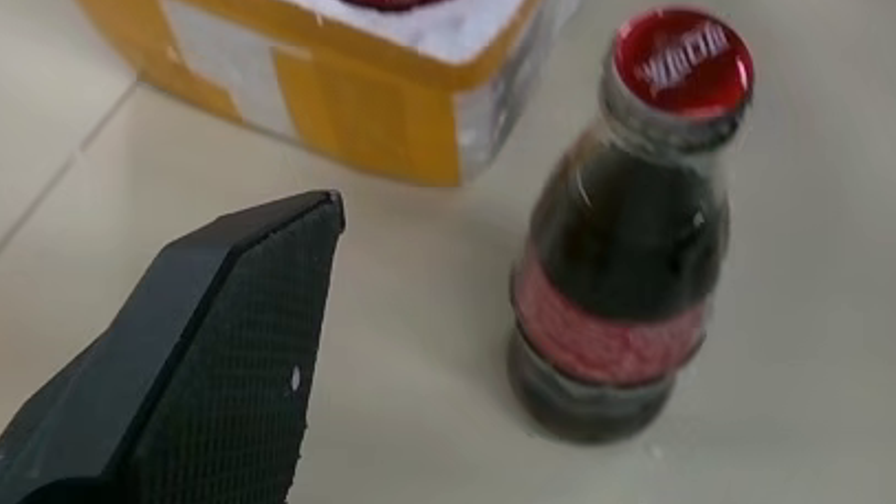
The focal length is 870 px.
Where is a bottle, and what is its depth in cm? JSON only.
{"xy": [628, 229], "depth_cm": 18.5}
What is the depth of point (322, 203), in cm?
9.7
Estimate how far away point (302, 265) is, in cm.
8.9
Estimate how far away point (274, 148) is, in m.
0.320
